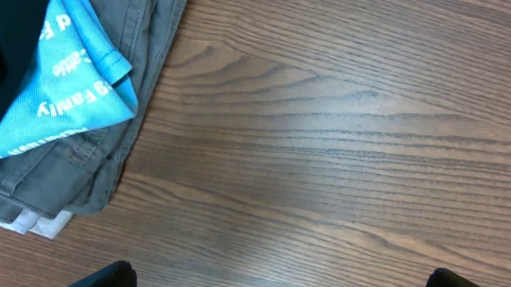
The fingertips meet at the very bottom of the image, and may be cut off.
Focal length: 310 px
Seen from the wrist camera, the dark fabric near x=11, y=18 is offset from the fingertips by 146 mm left.
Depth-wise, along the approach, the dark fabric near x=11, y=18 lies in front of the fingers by 114 mm.
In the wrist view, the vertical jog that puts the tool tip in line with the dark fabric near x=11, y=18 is 74 mm up.
